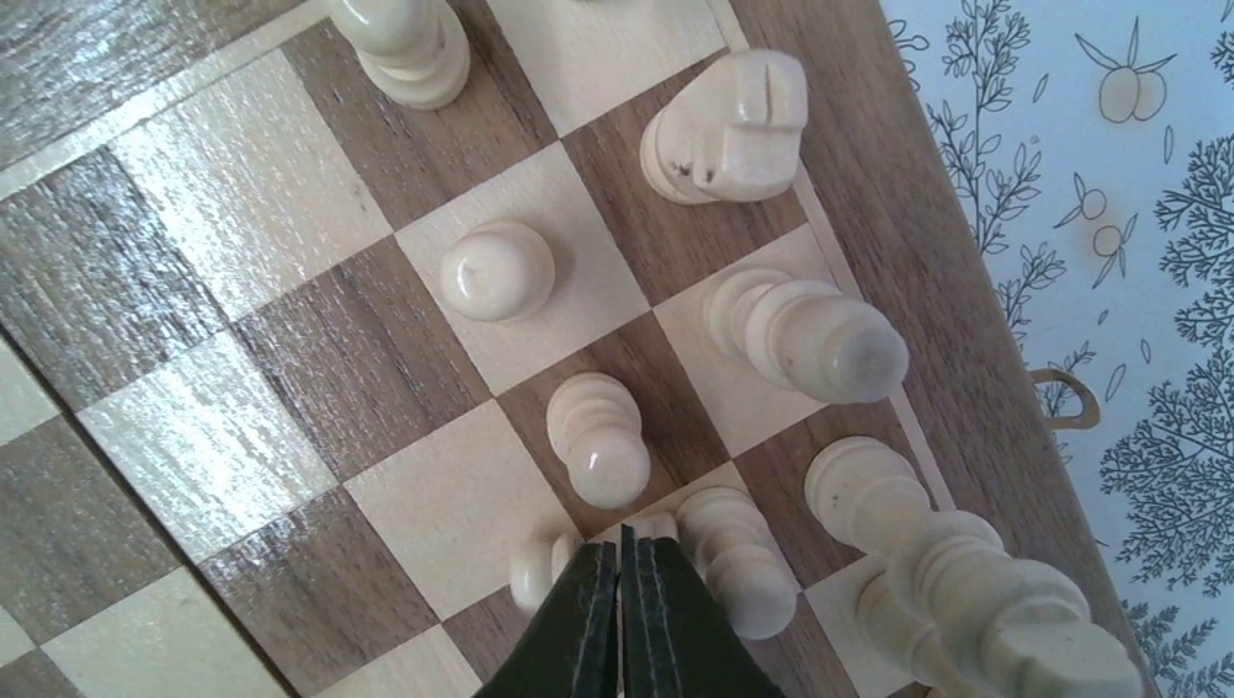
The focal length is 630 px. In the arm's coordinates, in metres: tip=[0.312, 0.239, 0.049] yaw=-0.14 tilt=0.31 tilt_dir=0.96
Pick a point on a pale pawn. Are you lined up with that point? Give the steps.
Pale pawn: at (592, 418)
Where the gripper would land: (620, 531)
Error right in the image: about -0.006 m
Error up in the image: about 0.025 m
Image right, in the arm's axes = (cos(yaw), sin(yaw)) = (cos(-0.14), sin(-0.14)) = (0.990, -0.140)
Image up, in the arm's axes = (-sin(yaw), cos(yaw)) = (0.140, 0.990)
Move = error right * image right + error up * image up = -0.006 * (0.990, -0.140) + 0.025 * (0.140, 0.990) = (-0.002, 0.026) m
Target = tip + move = (0.312, 0.239) + (-0.002, 0.026) = (0.310, 0.265) m
Distance to move = sqrt((-0.002)^2 + 0.026^2) = 0.026 m
Lined up (within 0.02 m)? 0.026 >= 0.02, so no
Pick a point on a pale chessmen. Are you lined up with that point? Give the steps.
Pale chessmen: at (722, 138)
Where the gripper would land: (620, 531)
Error right in the image: about 0.007 m
Error up in the image: about 0.061 m
Image right, in the arm's axes = (cos(yaw), sin(yaw)) = (cos(-0.14), sin(-0.14)) = (0.990, -0.140)
Image up, in the arm's axes = (-sin(yaw), cos(yaw)) = (0.140, 0.990)
Move = error right * image right + error up * image up = 0.007 * (0.990, -0.140) + 0.061 * (0.140, 0.990) = (0.015, 0.059) m
Target = tip + move = (0.312, 0.239) + (0.015, 0.059) = (0.327, 0.298) m
Distance to move = sqrt(0.015^2 + 0.059^2) = 0.061 m
Lined up (within 0.02 m)? 0.061 >= 0.02, so no
